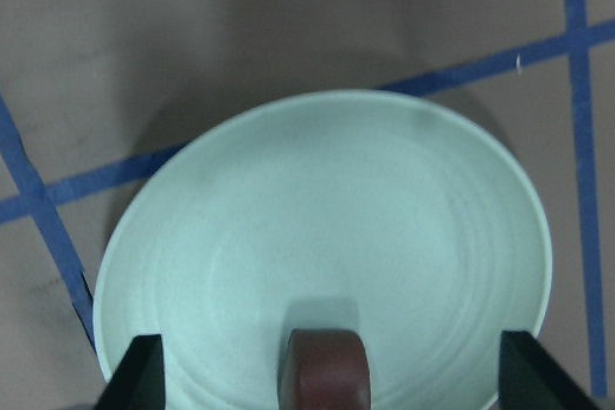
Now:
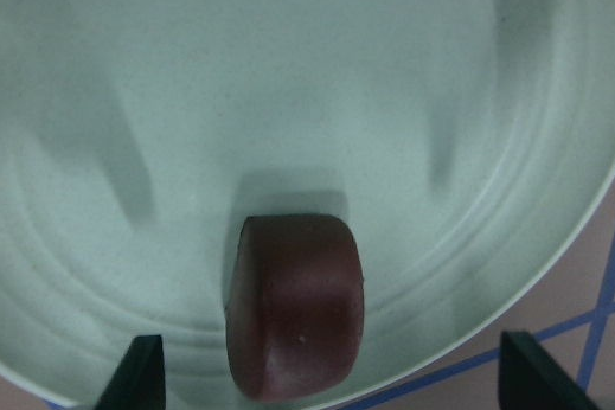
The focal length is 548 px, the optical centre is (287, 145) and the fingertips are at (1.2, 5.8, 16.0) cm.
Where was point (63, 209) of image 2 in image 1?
[178, 321]
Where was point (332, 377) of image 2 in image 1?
out of view
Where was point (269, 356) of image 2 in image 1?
out of view
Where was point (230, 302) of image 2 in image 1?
[281, 390]
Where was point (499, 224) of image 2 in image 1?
[478, 341]
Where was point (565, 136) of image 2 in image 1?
[510, 276]
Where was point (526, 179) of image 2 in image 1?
[491, 306]
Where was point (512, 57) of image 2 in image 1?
[463, 222]
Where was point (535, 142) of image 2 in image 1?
[491, 280]
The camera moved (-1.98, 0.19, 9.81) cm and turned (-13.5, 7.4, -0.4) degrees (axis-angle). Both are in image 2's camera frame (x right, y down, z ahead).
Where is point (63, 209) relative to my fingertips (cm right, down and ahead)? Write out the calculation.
In image 1: (178, 321)
Lens distortion: small
With the camera's turn undone = (178, 321) rotated by (13.5, -7.4, 0.4) degrees = (108, 189)
Parallax in x = 108 − 63 = 45 px
Pixels from centre = 108 − 287 = -179 px
Depth = (focal length × move right − pixels from centre × move ahead) ÷ parallax = (548 × (-1.98) − (-179) × 9.81) ÷ 45 = (-1085.04 − (-1755.99)) ÷ 45 = 670.95 ÷ 45 = 14.9 cm
Right of the camera = (x − centre x) × depth ÷ focal length = (63 − 287) × 14.9 ÷ 548 = -6.1 cm
Down from the camera = (y − centre y) × depth ÷ focal length = (209 − 145) × 14.9 ÷ 548 = 1.7 cm
Offset = (right, down, depth) − fingertips = (-6.1, 1.7, 14.9) − (1.2, 5.8, 16.0) = (-7.3, -4.1, -1.1) cm
Between the fingers? no
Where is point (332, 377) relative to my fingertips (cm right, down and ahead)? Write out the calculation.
In image 1: out of view, so can't triangulate
Estimated depth ≈ 16.6 cm
Right of the camera = (x − centre x) × depth ÷ focal length = (332 − 287) × 16.6 ÷ 548 = 1.4 cm
Down from the camera = (y − centre y) × depth ÷ focal length = (377 − 145) × 16.6 ÷ 548 = 7.0 cm
Offset = (right, down, depth) − fingertips = (1.4, 7.0, 16.6) − (1.2, 5.8, 16.0) = (0.2, 1.2, 0.6) cm
Between the fingers? maybe
